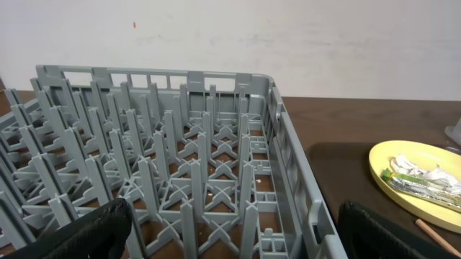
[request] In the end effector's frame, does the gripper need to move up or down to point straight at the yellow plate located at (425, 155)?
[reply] down
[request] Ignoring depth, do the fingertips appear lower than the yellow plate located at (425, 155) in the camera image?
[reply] yes
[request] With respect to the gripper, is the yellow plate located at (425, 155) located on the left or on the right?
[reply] right
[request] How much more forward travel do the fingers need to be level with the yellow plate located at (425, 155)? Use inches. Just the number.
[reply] 10.6
